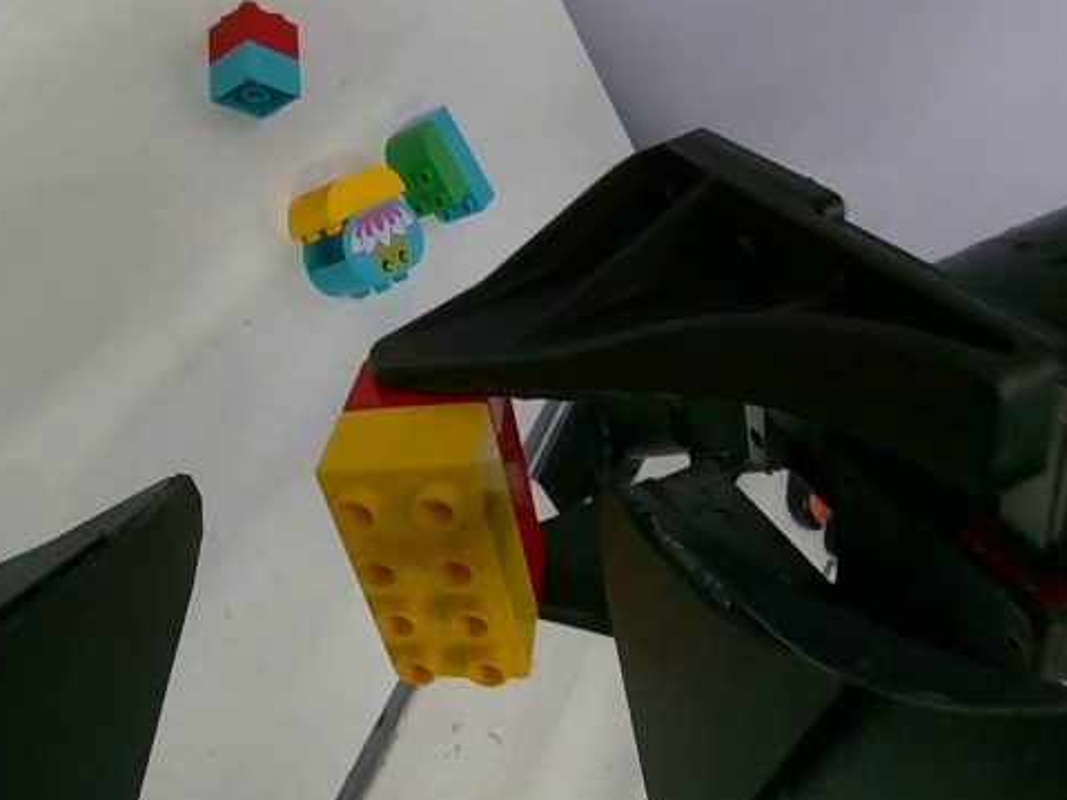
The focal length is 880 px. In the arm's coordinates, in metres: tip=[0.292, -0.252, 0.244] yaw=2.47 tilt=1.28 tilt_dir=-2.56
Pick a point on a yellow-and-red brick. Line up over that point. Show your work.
Yellow-and-red brick: at (426, 544)
Going straight down, the gripper lands at: (318, 506)
Offset right in the picture ≈ 0.020 m
Offset up in the picture ≈ -0.006 m
Picture right, in the arm's axes = (cos(yaw), sin(yaw)) = (cos(2.47), sin(2.47)) = (-0.783, 0.622)
Picture up, in the arm's axes = (-sin(yaw), cos(yaw)) = (-0.622, -0.783)
Move = offset right × picture right + offset up × picture up = 0.020 × (-0.783, 0.622) + (-0.006) × (-0.622, -0.783) = (-0.012, 0.017) m
New position = tip + move = (0.292, -0.252) + (-0.012, 0.017) = (0.280, -0.235) m
Length of the move = √((-0.012)² + 0.017²) = 0.021 m
Lined up before the move (within 0.02 m)? 0.021 ≥ 0.02, so no
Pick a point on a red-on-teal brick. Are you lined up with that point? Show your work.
Red-on-teal brick: at (252, 56)
Going straight down, the gripper lands at: (318, 506)
Offset right in the picture ≈ 0.092 m, ignoring height (the point only appears left of the landing spot because of the viewpoint)
Offset up in the picture ≈ 0.233 m
Picture right, in the arm's axes = (cos(yaw), sin(yaw)) = (cos(2.47), sin(2.47)) = (-0.783, 0.622)
Picture up, in the arm's axes = (-sin(yaw), cos(yaw)) = (-0.622, -0.783)
Move = offset right × picture right + offset up × picture up = 0.092 × (-0.783, 0.622) + 0.233 × (-0.622, -0.783) = (-0.217, -0.125) m
New position = tip + move = (0.292, -0.252) + (-0.217, -0.125) = (0.075, -0.377) m
Length of the move = √((-0.217)² + (-0.125)²) = 0.250 m
Lined up (within 0.02 m)? 0.250 ≥ 0.02, so no
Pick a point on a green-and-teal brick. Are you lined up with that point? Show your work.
Green-and-teal brick: at (439, 163)
Going straight down, the gripper lands at: (318, 506)
Offset right in the picture ≈ 0.225 m
Offset up in the picture ≈ 0.235 m
Picture right, in the arm's axes = (cos(yaw), sin(yaw)) = (cos(2.47), sin(2.47)) = (-0.783, 0.622)
Picture up, in the arm's axes = (-sin(yaw), cos(yaw)) = (-0.622, -0.783)
Move = offset right × picture right + offset up × picture up = 0.225 × (-0.783, 0.622) + 0.235 × (-0.622, -0.783) = (-0.322, -0.044) m
New position = tip + move = (0.292, -0.252) + (-0.322, -0.044) = (-0.030, -0.296) m
Length of the move = √((-0.322)² + (-0.044)²) = 0.325 m
Lined up (within 0.02 m)? 0.325 ≥ 0.02, so no
